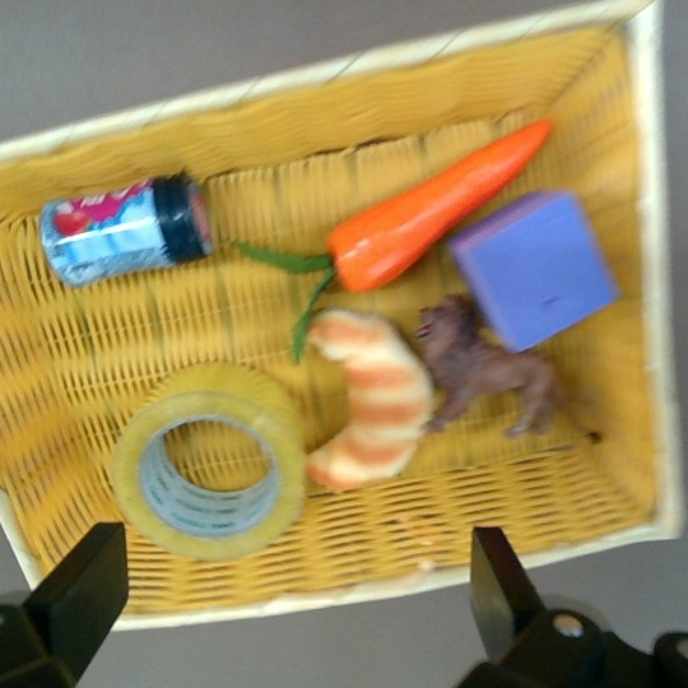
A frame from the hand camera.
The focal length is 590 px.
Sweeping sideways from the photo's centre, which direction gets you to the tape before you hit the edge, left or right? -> left
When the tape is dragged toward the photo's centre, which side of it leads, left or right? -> right
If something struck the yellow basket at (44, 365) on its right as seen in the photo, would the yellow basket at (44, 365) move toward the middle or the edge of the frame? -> the edge
